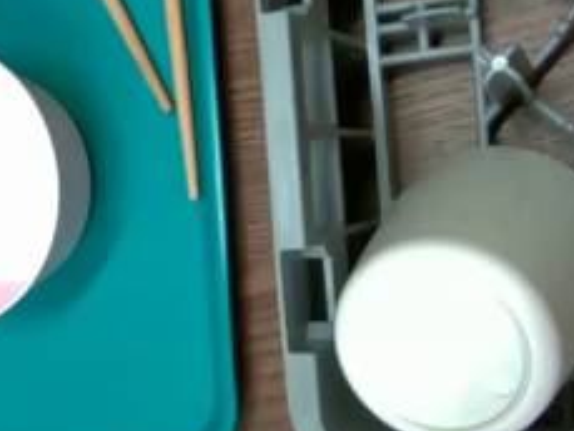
**Question:** How far is pixel (474, 171) from me, looking through this camera?
A) 245 millimetres
B) 1518 millimetres
C) 450 millimetres
D) 826 millimetres
**Answer:** A

**Question:** How far do you reckon pixel (302, 286) is from pixel (221, 174)?
A) 109 millimetres
B) 215 millimetres
**Answer:** A

**Question:** Judging from the image, how far is pixel (364, 369) from pixel (474, 171)?
A) 99 millimetres
B) 139 millimetres
C) 70 millimetres
**Answer:** C

**Question:** In this picture, how far from the camera is pixel (302, 286)?
A) 155 millimetres
B) 231 millimetres
**Answer:** B

**Question:** Please report the distance between the lens and pixel (93, 134).
A) 1167 millimetres
B) 356 millimetres
C) 645 millimetres
D) 197 millimetres
**Answer:** B

**Question:** So how much further back is pixel (86, 271) than pixel (364, 369), then?
A) 151 millimetres
B) 678 millimetres
C) 71 millimetres
D) 319 millimetres
**Answer:** A

**Question:** Find the distance between pixel (297, 339) and the camera.
A) 501 millimetres
B) 231 millimetres
C) 107 millimetres
D) 1086 millimetres
**Answer:** B

